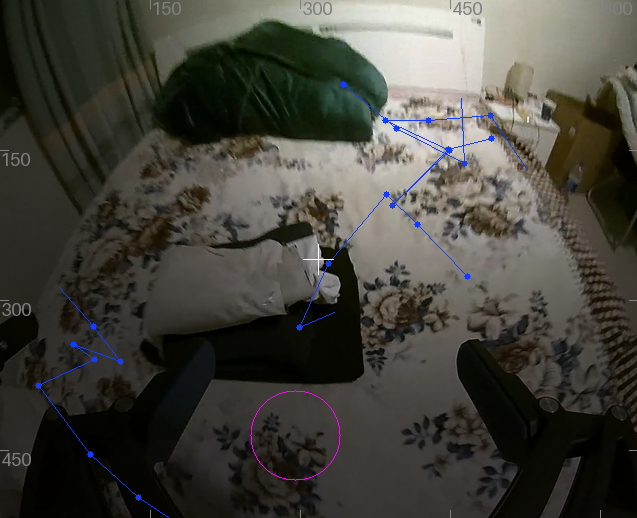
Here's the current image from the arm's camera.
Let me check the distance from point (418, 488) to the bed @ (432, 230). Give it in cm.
approx. 61.1 centimeters
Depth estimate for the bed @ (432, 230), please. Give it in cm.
approx. 72.9 centimeters
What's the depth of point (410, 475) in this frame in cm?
approx. 39.0 centimeters
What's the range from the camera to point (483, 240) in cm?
approx. 69.0 centimeters
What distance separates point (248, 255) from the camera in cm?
approx. 50.0 centimeters
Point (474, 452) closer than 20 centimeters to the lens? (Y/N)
N
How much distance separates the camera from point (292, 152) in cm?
approx. 99.3 centimeters
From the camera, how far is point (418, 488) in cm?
approx. 37.1 centimeters
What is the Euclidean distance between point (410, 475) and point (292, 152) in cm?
approx. 99.7 centimeters
